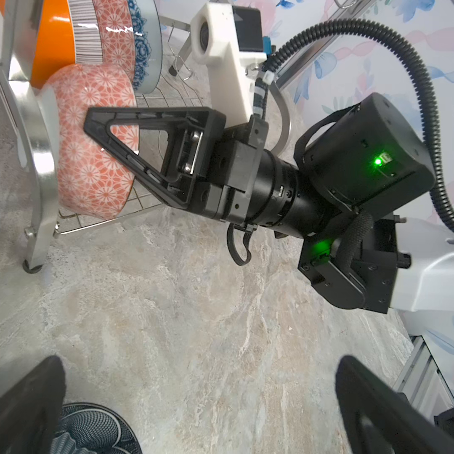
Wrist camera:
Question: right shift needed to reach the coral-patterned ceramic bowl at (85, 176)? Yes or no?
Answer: No.

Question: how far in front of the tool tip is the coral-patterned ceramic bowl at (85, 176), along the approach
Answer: The coral-patterned ceramic bowl at (85, 176): 12.9 cm.

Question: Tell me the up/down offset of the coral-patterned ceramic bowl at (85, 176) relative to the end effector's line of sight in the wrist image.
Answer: Go 1.6 cm up.

